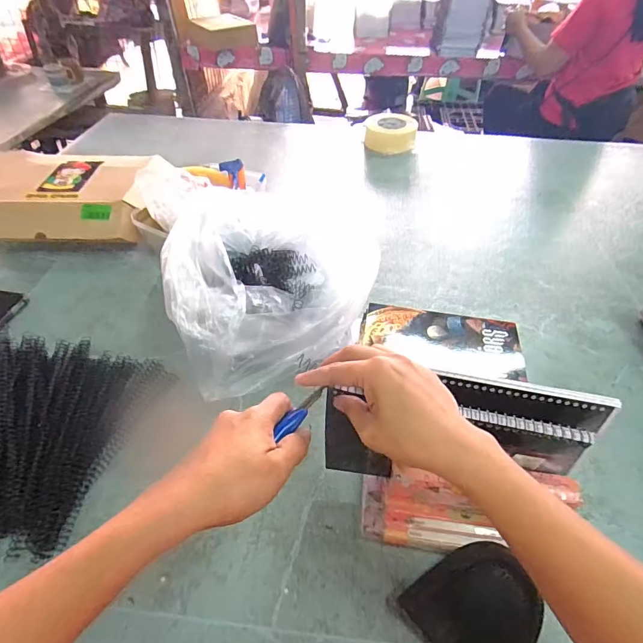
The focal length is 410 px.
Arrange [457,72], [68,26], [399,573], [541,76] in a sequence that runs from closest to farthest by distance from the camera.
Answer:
[399,573] → [541,76] → [457,72] → [68,26]

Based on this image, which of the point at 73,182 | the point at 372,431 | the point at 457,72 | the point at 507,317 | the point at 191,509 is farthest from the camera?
the point at 457,72

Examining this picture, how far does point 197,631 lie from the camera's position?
367 mm

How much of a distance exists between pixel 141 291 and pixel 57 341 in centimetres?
15.3

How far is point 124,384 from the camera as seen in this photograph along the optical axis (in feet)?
1.76

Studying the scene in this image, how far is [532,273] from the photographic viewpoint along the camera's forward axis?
0.72 meters

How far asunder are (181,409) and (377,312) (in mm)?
287

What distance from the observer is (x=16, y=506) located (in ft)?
1.33

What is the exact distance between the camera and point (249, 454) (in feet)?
0.86

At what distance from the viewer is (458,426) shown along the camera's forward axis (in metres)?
0.26

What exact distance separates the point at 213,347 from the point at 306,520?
0.682 feet

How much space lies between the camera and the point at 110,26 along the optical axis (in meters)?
2.15

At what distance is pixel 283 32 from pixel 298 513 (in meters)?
1.95

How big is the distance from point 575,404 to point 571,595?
0.14 metres

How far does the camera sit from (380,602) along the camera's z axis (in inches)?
15.10

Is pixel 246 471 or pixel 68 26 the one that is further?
pixel 68 26

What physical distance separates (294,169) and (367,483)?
0.84 meters

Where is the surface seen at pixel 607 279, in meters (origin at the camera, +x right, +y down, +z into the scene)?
(0.500, -0.073, 0.717)

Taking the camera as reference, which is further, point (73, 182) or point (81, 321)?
point (73, 182)

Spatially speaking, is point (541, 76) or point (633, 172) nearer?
point (633, 172)

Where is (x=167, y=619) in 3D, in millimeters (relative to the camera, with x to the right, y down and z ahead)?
(-140, 270, 372)

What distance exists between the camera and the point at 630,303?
2.206ft

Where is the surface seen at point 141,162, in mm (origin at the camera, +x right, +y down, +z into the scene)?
(-364, -322, 831)
